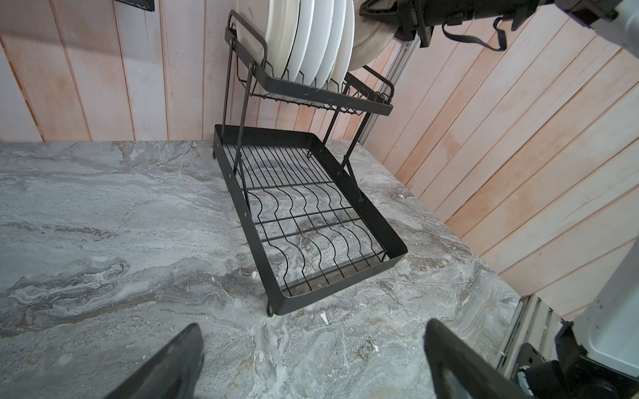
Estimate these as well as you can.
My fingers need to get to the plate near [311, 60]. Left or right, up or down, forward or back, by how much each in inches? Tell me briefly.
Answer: Head 0.1 inches to the right, 4.6 inches up and 11.0 inches forward.
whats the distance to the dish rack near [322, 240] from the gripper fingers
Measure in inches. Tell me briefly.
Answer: 15.1 inches.
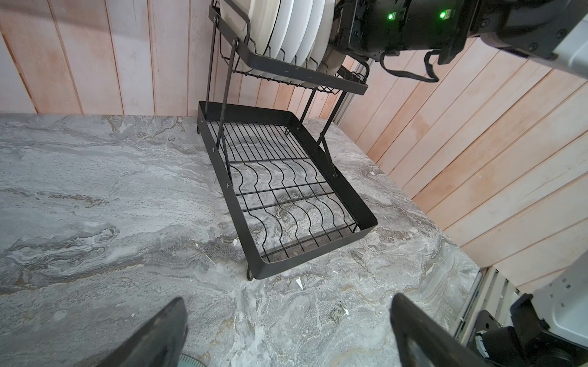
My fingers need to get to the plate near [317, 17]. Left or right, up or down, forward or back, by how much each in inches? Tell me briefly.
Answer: Head 1.7 inches to the right, 6.2 inches up and 11.0 inches forward.
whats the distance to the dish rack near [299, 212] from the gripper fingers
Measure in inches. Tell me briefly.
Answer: 14.9 inches.
